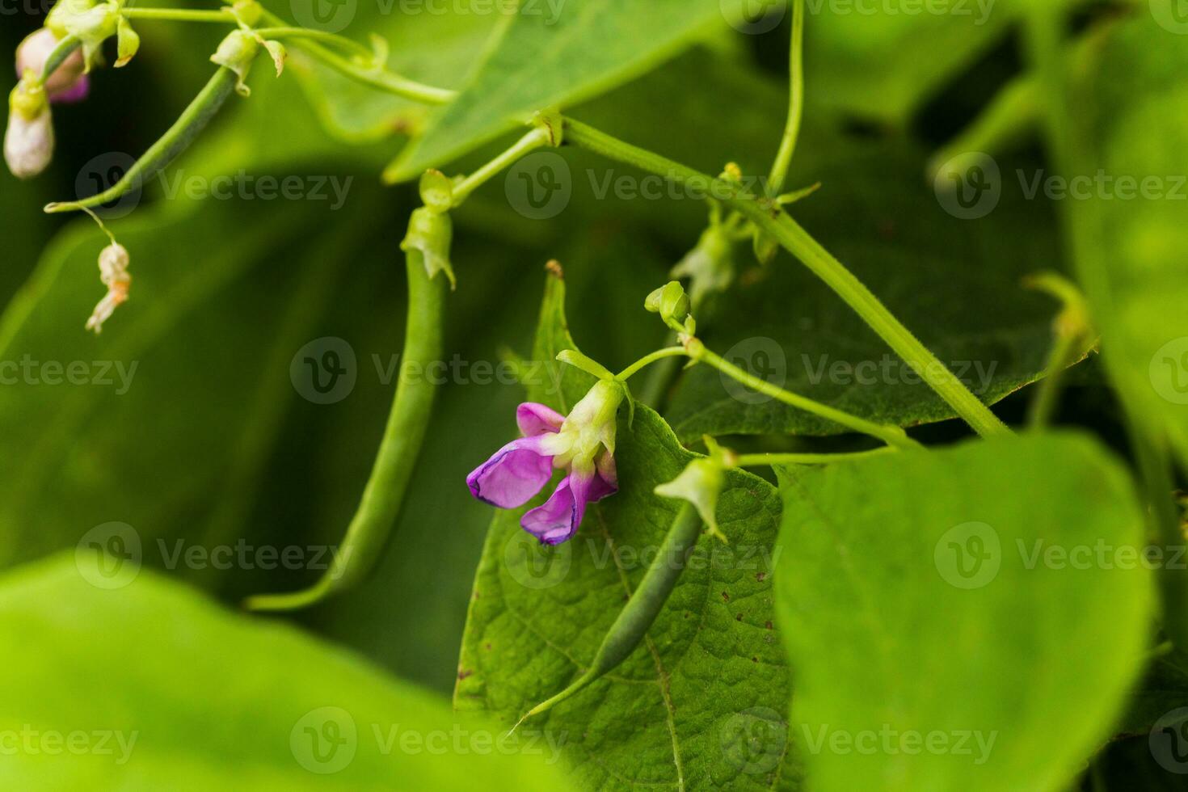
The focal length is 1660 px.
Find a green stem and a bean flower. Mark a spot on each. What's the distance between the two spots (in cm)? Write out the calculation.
Green stem: at (811, 260), depth ≈ 21.1 cm
Bean flower: at (551, 453), depth ≈ 21.1 cm
Difference in the image plane ≈ 4.1 cm
Depth difference = 21.1 - 21.1 = 0.0 cm
Distance = √(difference in the image plane² + depth difference²) = √(4.1² + 0.0²) = 4.1 cm
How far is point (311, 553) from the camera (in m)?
0.351
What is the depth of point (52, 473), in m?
0.332
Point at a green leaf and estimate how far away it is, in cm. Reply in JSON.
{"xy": [904, 277], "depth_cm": 27.6}
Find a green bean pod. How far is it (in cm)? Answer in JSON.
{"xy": [389, 450], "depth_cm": 23.5}
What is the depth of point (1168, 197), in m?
0.241
